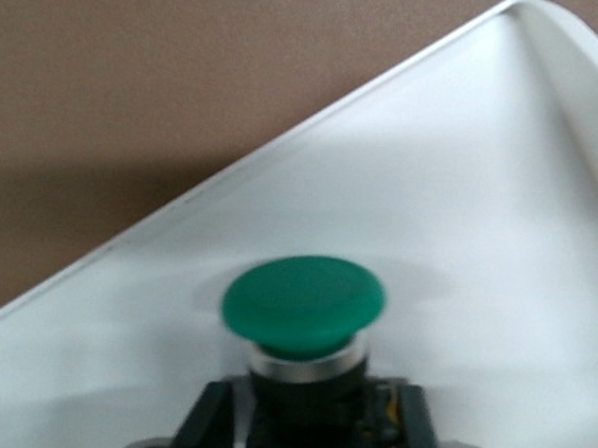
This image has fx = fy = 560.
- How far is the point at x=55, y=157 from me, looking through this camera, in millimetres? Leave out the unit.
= 230
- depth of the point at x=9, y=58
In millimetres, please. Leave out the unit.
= 220
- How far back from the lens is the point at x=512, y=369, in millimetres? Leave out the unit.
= 165
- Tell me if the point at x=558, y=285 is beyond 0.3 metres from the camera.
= nope
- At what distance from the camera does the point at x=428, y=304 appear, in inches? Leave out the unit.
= 6.4
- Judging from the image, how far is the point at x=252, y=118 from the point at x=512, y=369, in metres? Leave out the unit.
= 0.133
